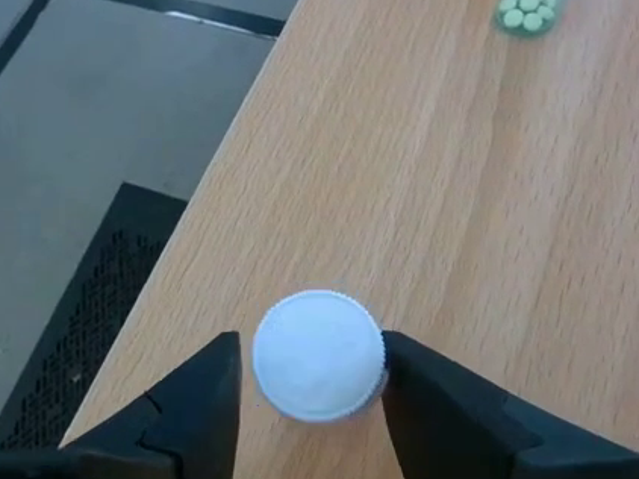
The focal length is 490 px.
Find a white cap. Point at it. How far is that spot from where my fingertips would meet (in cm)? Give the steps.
Where the fingertips would meet: at (309, 355), depth ~ 11.0 cm
White cap: at (315, 353), depth ~ 9.3 cm
Forward = object depth - fingertip depth = 9.3 - 11.0 = -1.7 cm
Right of the fingertips ~ 0.0 cm
Down from the fingertips ~ -0.3 cm
Straight-line distance = sqrt(forward**2 + right**2 + down**2) = sqrt((-1.7)**2 + 0.0**2 + (-0.3)**2) = 1.7 cm
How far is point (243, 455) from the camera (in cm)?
14.9
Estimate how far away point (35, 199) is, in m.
1.373
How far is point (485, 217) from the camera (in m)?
0.160
